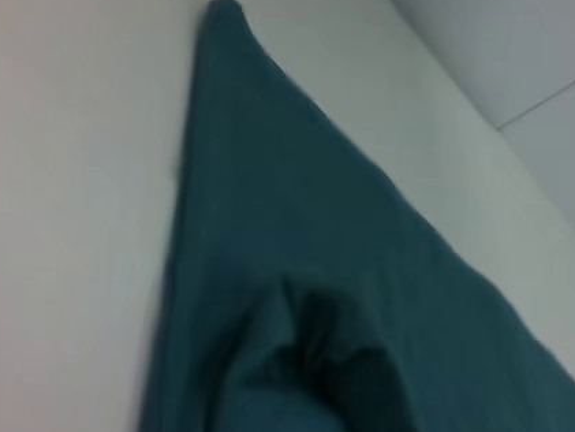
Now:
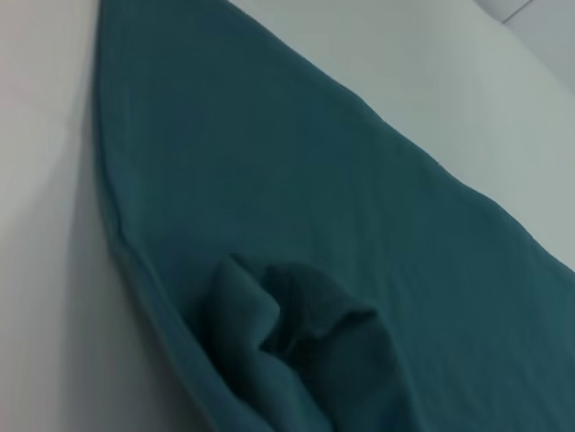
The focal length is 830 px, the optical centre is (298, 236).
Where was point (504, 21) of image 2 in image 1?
[498, 128]
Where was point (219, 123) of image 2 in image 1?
[278, 178]
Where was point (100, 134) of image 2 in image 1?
[190, 172]
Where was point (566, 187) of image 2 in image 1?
[548, 282]
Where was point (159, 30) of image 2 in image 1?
[233, 94]
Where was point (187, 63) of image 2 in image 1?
[254, 125]
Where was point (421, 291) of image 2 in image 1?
[432, 349]
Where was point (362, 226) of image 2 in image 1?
[386, 284]
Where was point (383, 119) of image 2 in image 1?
[402, 196]
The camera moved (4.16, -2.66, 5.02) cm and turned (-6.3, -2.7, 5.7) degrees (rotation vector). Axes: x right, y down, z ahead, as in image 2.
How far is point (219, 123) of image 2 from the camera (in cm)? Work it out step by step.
Match in image 1: (278, 178)
Lens distortion: small
Corrected for the turn = (278, 178) rotated by (6.3, 2.7, -5.7) degrees = (307, 86)
Parallax in x = 307 - 219 = 88 px
Pixels from centre = 307 - 298 = 9 px
Depth = (focal length × move right - pixels from centre × move ahead) / parallax = (830 × 4.16 - 9 × 5.02) / 88 = (3452.8 - 45.18) / 88 = 3407.62 / 88 = 38.7 cm
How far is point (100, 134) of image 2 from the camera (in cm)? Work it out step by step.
Match in image 1: (190, 172)
Lens distortion: small
Corrected for the turn = (190, 172) rotated by (6.3, 2.7, -5.7) degrees = (218, 89)
Parallax in x = 218 - 100 = 118 px
Pixels from centre = 218 - 298 = -80 px
Depth = (focal length × move right - pixels from centre × move ahead) / parallax = (830 × 4.16 - (-80) × 5.02) / 118 = (3452.8 - (-401.6)) / 118 = 3854.4 / 118 = 32.7 cm
